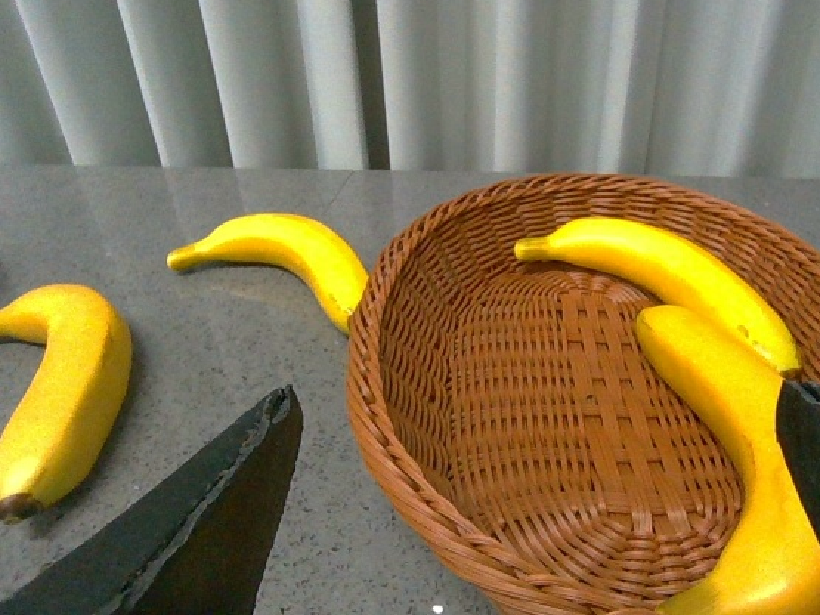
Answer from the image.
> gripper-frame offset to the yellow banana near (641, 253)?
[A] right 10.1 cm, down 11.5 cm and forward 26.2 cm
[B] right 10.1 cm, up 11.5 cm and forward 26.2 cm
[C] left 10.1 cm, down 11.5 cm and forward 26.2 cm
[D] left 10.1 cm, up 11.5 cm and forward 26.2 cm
[A] right 10.1 cm, down 11.5 cm and forward 26.2 cm
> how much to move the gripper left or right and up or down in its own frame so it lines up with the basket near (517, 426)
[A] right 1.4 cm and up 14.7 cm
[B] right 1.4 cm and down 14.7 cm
[B] right 1.4 cm and down 14.7 cm
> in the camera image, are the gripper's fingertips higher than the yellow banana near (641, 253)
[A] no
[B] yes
[A] no
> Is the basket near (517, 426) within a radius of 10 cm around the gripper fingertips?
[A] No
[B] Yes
[A] No
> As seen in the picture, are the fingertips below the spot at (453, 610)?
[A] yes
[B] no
[B] no
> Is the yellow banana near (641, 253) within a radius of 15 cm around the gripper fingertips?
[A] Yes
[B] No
[B] No
